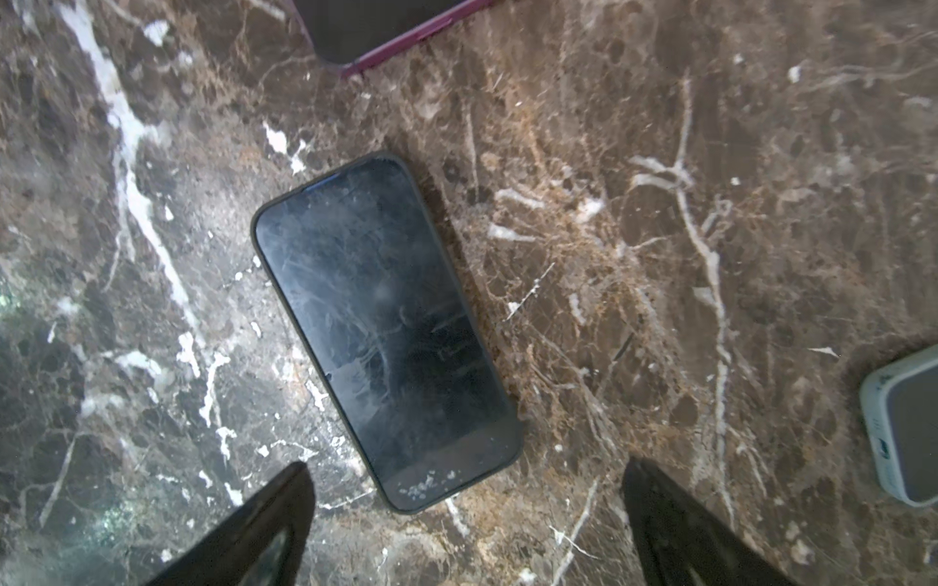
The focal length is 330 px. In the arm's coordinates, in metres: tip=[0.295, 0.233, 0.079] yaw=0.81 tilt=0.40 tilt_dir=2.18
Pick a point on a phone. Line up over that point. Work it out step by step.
Phone: pixel (347, 239)
Spot straight below the gripper: (454, 392)
Gap right in the image ≈ -0.047 m
Gap up in the image ≈ 0.068 m
Image right, in the arm's axes = (cos(yaw), sin(yaw)) = (cos(0.81), sin(0.81)) = (0.689, 0.724)
Image up, in the arm's axes = (-sin(yaw), cos(yaw)) = (-0.724, 0.689)
Move = gap right * image right + gap up * image up = -0.047 * (0.689, 0.724) + 0.068 * (-0.724, 0.689) = (-0.082, 0.013) m
Target = tip + move = (0.295, 0.233) + (-0.082, 0.013) = (0.213, 0.246) m
Length of the move = sqrt((-0.082)^2 + 0.013^2) = 0.083 m
Lined up before the move (within 0.02 m)? 0.083 >= 0.02, so no
